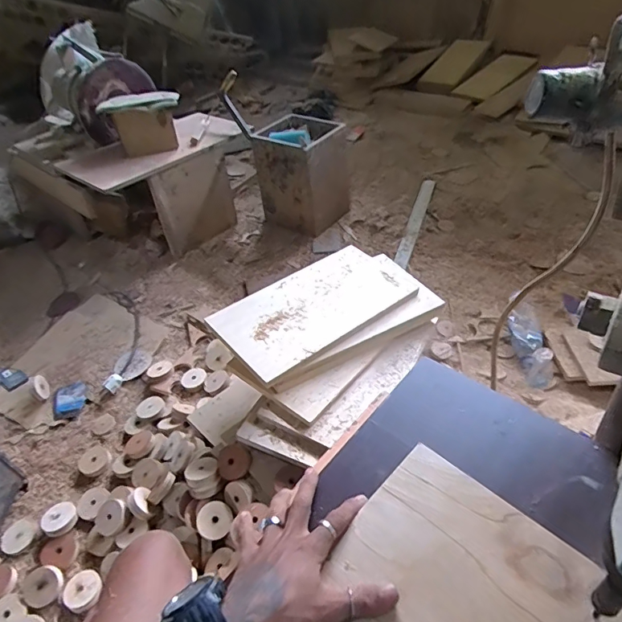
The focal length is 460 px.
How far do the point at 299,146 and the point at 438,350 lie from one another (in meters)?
0.75

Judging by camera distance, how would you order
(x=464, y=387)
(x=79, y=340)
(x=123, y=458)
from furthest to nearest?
(x=79, y=340)
(x=123, y=458)
(x=464, y=387)

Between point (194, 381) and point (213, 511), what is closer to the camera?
point (213, 511)

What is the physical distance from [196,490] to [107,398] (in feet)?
1.50

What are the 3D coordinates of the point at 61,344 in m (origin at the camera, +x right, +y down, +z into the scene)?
(-0.745, 0.100, 1.366)

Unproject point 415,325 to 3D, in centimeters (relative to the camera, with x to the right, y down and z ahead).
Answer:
(23.2, 3.3, 101.9)

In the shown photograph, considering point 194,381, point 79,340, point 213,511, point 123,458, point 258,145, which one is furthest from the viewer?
point 258,145

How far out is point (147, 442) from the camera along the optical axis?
1011 mm

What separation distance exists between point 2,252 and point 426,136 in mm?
1987

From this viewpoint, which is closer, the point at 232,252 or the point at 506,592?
the point at 506,592

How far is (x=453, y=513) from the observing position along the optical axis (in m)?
0.43

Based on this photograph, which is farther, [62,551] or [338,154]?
[338,154]

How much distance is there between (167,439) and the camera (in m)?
1.02

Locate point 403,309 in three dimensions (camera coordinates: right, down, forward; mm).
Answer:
(205, -3, 1012)

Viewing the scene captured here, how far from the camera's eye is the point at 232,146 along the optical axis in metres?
2.18

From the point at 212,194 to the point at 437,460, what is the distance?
132.8cm

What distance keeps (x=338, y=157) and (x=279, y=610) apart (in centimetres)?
139.3

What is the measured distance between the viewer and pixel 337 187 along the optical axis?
1.59 meters

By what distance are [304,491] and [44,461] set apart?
89.5 cm

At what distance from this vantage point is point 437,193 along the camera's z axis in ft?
5.72

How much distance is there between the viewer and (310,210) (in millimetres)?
1545

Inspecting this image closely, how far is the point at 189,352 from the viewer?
1.29 metres

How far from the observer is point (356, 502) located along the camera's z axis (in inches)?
17.32
